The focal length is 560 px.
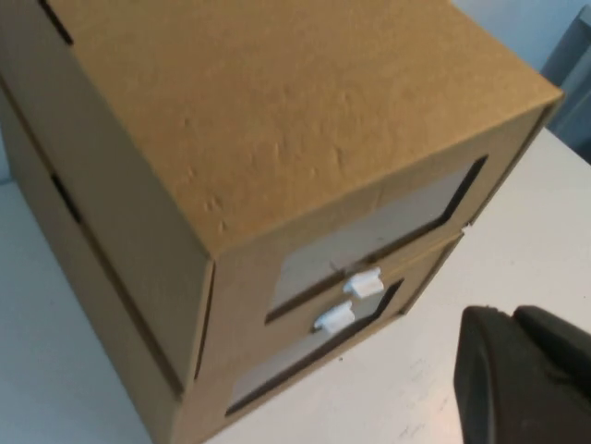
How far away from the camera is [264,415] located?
400mm

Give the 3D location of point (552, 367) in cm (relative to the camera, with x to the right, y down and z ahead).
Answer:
(4.0, 2.2, 9.0)

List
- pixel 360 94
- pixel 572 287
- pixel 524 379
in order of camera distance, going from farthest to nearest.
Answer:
pixel 572 287
pixel 360 94
pixel 524 379

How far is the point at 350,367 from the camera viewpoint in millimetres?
433

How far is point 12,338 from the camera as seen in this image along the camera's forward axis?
40.0cm

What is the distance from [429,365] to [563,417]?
385 millimetres

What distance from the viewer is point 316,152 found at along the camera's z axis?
0.757 ft

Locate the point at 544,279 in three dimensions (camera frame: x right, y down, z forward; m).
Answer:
(0.226, 0.048, 0.519)

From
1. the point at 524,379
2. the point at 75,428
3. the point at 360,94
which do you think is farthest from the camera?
the point at 75,428

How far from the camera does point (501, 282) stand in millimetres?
509

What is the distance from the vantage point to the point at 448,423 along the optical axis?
1.369ft

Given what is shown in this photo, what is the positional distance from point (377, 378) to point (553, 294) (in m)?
0.195

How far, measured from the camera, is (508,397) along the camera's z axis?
0.080 metres

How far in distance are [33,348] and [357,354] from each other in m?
0.237

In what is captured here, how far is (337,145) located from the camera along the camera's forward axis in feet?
0.771

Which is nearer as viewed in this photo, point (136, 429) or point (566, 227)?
point (136, 429)

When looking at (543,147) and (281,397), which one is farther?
(543,147)

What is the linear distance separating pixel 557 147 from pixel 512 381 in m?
0.624

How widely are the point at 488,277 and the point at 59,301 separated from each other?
0.361m

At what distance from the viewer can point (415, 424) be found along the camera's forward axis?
0.413 metres

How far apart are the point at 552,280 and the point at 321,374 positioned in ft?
0.798

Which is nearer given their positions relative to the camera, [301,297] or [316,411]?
[301,297]

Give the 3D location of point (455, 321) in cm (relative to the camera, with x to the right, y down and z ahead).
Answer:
(13.3, 7.9, 47.4)
